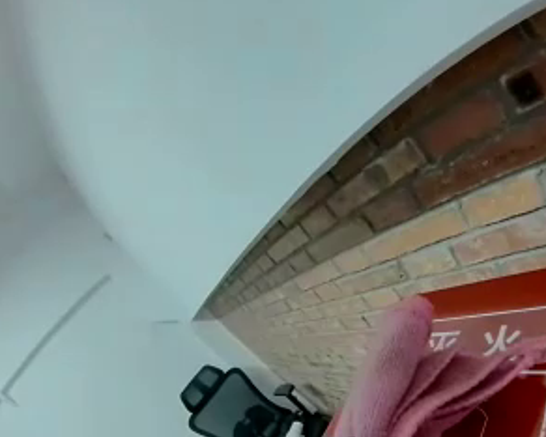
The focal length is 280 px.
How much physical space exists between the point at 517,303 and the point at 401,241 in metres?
0.380

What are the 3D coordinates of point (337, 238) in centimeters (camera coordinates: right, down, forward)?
(13.5, 4.0, 60.6)

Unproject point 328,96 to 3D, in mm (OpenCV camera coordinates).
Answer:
(45, -117, 270)

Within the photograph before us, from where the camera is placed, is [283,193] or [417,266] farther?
[417,266]

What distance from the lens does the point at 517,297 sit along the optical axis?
0.353 ft

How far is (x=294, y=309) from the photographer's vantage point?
3.320 ft

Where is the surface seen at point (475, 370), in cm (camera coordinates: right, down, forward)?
(7.9, 5.9, 8.1)

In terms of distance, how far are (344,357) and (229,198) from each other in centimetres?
77.6

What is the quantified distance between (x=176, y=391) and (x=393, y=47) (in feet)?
8.043

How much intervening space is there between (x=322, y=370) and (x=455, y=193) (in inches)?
47.90

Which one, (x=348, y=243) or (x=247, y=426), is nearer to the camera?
(x=348, y=243)

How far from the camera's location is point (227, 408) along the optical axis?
5.810 feet

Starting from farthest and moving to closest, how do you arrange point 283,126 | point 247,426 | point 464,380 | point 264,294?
point 247,426 → point 264,294 → point 283,126 → point 464,380

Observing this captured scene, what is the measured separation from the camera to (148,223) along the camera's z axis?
111.2 cm

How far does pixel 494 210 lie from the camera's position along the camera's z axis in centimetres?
30.9

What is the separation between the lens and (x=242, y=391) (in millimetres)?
1838

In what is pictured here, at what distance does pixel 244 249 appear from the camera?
2.001 feet

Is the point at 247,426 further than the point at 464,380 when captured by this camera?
Yes

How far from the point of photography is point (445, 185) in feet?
1.167

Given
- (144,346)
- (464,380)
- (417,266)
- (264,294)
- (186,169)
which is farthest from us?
(144,346)

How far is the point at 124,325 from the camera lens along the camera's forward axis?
7.056 feet

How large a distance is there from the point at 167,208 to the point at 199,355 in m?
1.741

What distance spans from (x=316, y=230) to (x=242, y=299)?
880mm
